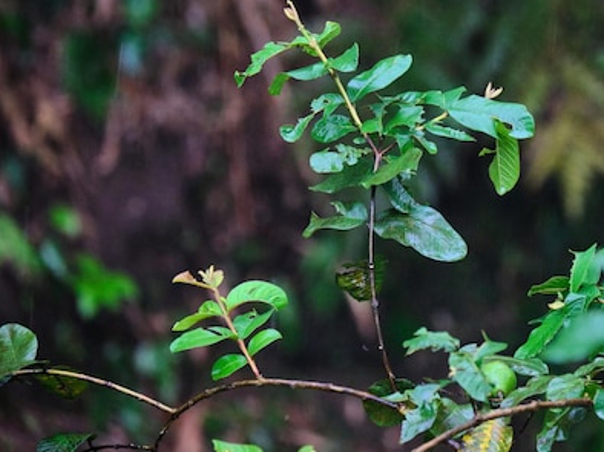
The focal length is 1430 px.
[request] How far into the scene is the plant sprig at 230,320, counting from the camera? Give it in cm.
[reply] 91.0 cm
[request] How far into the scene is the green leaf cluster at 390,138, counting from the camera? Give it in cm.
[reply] 98.6 cm
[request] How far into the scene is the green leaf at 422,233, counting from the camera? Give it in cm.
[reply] 93.3 cm
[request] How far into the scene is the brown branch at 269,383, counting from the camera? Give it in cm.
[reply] 89.4 cm
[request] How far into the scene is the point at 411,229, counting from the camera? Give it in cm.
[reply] 93.8 cm
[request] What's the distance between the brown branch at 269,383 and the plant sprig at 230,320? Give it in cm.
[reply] 4.9 cm
